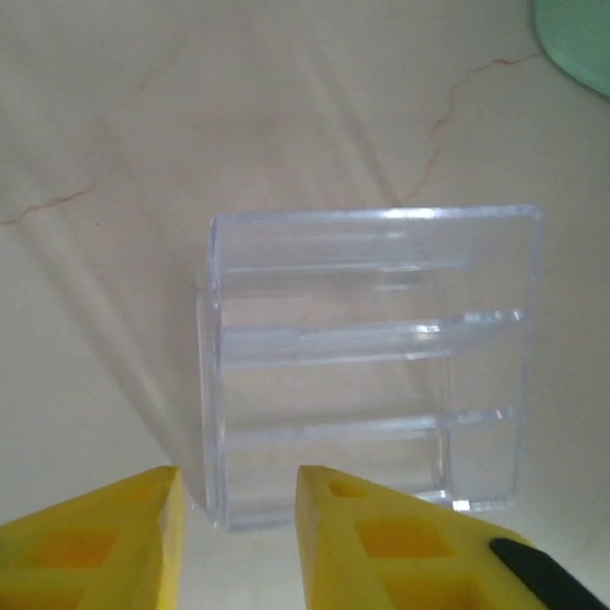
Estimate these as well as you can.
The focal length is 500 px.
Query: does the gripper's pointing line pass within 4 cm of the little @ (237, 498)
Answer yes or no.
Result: no
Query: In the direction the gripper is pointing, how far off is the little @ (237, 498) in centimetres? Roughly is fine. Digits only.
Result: 8
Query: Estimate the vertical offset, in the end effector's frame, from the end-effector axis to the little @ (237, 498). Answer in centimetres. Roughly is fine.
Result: down 9
